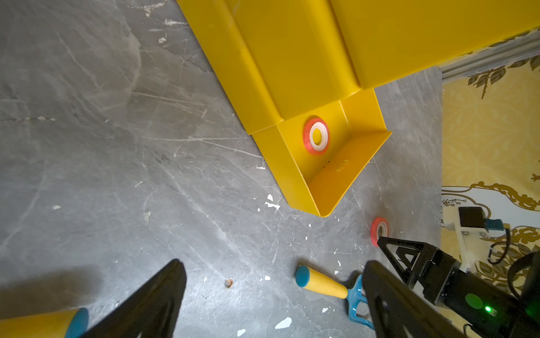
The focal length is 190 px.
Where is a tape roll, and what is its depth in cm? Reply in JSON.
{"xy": [315, 123], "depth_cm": 28.7}
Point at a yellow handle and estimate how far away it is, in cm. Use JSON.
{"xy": [312, 279], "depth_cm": 25.3}
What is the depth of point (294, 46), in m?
0.12
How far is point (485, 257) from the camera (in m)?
0.53
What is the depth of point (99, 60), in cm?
16.5
